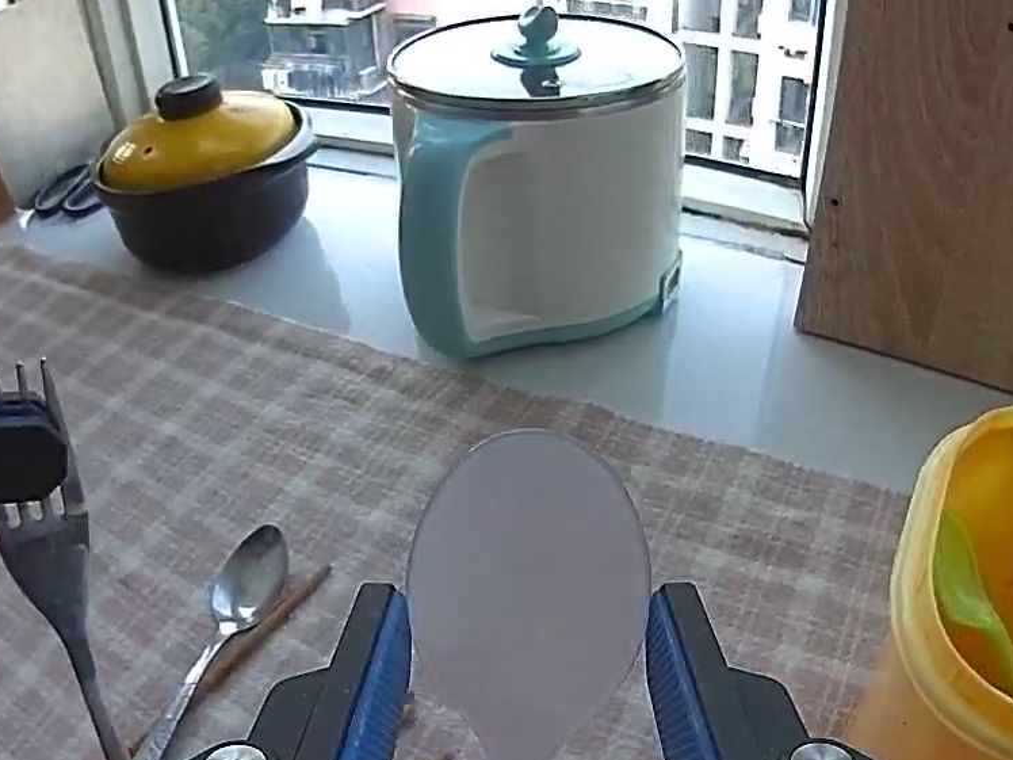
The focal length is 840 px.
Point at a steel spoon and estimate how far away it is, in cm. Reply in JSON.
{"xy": [248, 579], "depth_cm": 34.8}
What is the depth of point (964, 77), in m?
0.37
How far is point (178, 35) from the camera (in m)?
0.75
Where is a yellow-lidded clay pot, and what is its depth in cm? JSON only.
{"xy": [203, 183], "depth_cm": 50.0}
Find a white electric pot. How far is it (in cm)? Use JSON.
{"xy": [547, 197], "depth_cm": 41.0}
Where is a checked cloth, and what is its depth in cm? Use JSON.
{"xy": [298, 439], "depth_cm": 42.4}
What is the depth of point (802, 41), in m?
0.52
